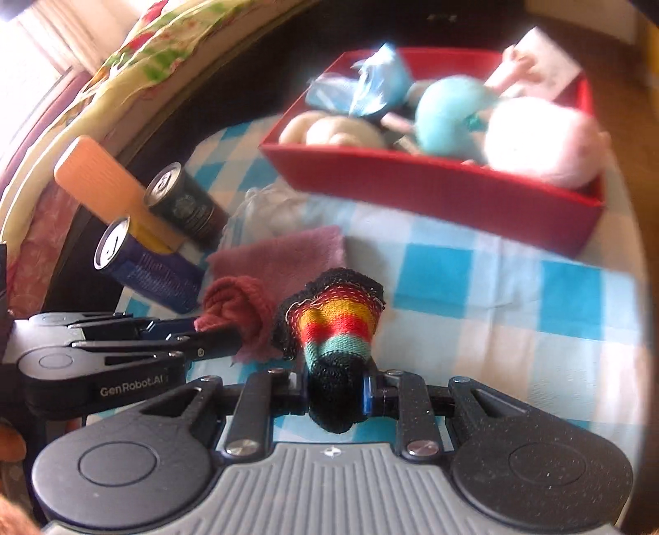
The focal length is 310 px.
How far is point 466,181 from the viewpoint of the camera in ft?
0.593

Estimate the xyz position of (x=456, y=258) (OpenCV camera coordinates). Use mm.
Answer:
(94, -22, 221)

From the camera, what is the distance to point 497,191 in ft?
0.561

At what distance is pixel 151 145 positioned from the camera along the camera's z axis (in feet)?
1.576

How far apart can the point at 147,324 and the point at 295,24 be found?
2.720 ft

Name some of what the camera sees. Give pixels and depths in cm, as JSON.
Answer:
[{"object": "striped sock", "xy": [336, 329], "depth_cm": 12.1}]

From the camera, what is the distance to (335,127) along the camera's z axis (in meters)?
0.226

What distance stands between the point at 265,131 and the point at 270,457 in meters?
0.439

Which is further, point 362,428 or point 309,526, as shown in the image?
point 362,428

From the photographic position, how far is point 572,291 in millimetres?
174

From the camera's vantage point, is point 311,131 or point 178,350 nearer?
point 178,350

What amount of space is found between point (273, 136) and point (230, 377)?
0.227 meters

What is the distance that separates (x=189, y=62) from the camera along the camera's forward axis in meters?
0.444

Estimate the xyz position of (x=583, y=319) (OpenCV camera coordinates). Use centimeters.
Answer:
(17.9, 2.2, 16.4)

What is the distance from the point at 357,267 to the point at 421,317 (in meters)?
0.068

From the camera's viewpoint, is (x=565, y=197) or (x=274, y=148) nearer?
(x=565, y=197)

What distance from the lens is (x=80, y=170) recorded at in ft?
0.682

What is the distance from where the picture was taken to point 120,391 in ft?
0.344
